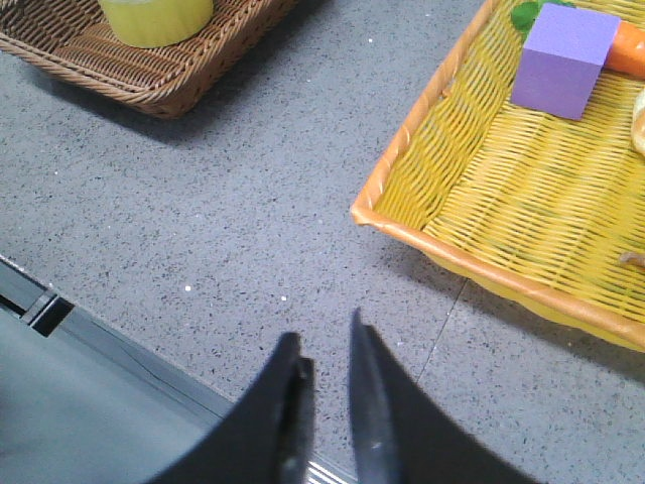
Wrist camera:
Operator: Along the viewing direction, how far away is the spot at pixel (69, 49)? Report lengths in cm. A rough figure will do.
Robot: Around 53 centimetres.
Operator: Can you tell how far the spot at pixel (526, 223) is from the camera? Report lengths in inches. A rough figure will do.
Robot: Around 14 inches.
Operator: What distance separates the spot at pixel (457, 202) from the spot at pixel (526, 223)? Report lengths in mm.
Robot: Around 52 millimetres.
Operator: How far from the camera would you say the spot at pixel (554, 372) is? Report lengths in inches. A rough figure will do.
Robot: Around 13 inches.
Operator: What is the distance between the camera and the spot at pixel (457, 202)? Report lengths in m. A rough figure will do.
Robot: Around 0.38 metres.
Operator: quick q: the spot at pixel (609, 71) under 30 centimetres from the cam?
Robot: Nope.
